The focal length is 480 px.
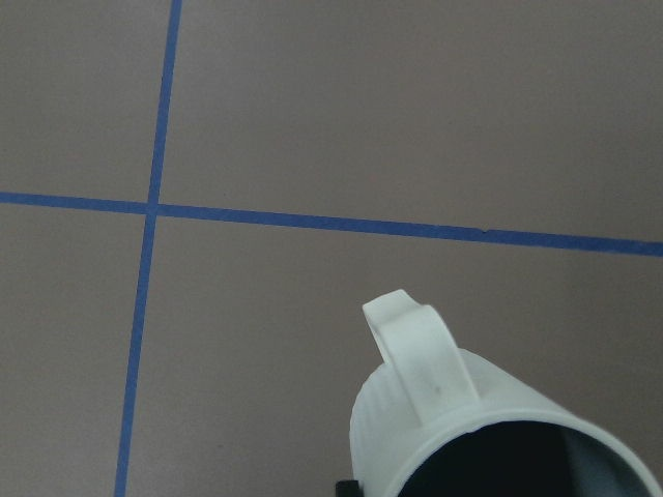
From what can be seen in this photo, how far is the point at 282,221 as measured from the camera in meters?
0.377

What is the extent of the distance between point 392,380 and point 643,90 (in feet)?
0.939

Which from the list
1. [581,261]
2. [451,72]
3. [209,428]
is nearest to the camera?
[581,261]

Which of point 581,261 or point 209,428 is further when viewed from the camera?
point 209,428

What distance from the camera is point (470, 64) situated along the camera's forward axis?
13.93 inches

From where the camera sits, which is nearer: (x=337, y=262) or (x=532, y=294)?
(x=532, y=294)

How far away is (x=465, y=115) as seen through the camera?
13.85 inches

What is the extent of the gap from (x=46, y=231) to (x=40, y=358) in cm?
11.1

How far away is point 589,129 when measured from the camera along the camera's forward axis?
33.3 cm

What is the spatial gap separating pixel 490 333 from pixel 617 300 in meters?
0.086

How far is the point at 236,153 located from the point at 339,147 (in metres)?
0.084

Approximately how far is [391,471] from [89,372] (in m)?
0.342

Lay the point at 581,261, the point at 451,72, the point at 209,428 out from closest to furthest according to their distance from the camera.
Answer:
the point at 581,261, the point at 451,72, the point at 209,428

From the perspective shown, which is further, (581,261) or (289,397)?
(289,397)

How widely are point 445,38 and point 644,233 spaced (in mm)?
196

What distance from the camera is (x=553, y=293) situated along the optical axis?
13.04 inches

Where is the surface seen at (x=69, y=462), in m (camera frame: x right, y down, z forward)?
(-0.221, 0.178, 0.404)

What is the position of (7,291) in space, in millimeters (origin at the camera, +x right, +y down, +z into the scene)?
(-289, 36, 428)

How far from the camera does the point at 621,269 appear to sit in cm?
32.3

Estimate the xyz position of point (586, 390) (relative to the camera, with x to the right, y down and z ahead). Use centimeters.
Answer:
(17.1, 9.4, 32.3)

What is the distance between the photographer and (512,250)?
0.339m

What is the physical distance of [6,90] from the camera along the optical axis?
442mm

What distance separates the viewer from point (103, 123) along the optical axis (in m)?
0.417
